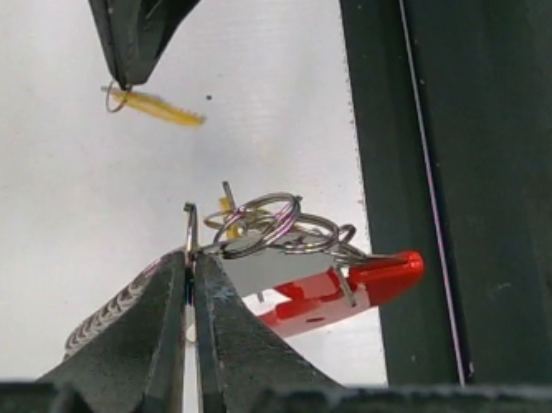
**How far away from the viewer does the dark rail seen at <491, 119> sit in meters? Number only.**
0.352

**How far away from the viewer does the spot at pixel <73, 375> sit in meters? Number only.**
0.079

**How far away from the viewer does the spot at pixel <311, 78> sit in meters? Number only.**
0.366

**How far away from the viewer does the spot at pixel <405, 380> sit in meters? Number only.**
0.321

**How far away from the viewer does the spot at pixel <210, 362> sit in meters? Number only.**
0.088

